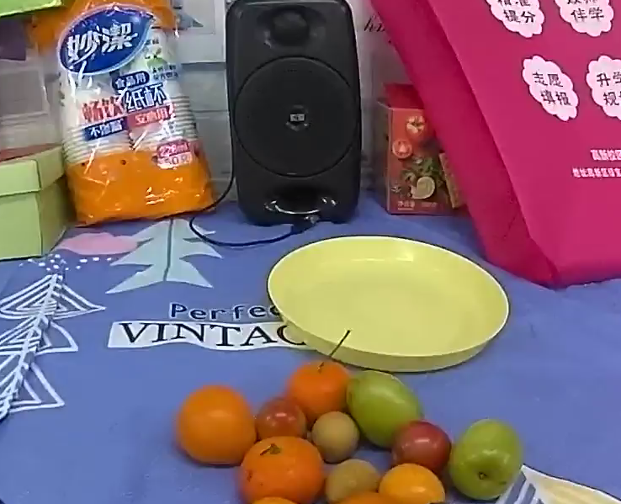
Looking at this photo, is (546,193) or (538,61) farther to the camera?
(538,61)

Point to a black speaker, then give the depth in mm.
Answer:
[293, 108], 594 mm

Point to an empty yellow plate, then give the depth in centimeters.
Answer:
(388, 303), 49.1 centimeters

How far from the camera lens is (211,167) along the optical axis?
0.73 metres

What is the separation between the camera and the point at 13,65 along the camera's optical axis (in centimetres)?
63.8

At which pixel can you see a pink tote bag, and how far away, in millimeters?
(544,78), 586 millimeters

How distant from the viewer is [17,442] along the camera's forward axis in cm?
31.8

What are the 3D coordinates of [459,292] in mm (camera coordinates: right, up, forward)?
(124, -30, 511)

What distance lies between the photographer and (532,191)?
20.51 inches

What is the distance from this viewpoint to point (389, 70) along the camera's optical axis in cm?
71.9

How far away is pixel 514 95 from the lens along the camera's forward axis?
1.832 ft

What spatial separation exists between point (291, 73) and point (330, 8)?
76 millimetres

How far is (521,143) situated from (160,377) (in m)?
0.37

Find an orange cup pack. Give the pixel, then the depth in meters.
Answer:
[135, 95], 0.611 meters

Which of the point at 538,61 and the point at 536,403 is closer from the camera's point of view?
the point at 536,403

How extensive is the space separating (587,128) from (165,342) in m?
0.46

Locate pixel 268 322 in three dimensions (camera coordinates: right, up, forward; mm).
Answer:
(-30, -52, 461)

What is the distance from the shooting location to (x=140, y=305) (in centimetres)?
47.5

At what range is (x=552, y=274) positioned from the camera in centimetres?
51.8

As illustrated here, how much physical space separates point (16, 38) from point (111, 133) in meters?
0.18

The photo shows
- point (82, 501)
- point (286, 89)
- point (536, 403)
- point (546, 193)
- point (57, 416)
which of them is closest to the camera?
point (82, 501)
